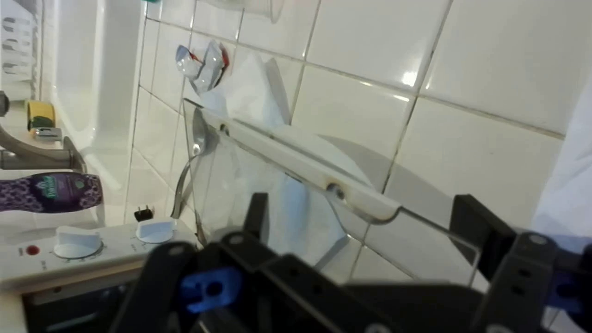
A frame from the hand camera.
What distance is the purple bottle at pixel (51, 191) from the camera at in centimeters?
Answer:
Maybe 71 centimeters.
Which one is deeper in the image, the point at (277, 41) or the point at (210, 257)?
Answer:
It would be the point at (277, 41).
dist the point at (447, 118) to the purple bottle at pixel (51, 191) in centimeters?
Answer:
roughly 80 centimeters
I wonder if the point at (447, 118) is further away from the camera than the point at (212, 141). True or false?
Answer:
false
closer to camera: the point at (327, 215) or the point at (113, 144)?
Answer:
the point at (327, 215)
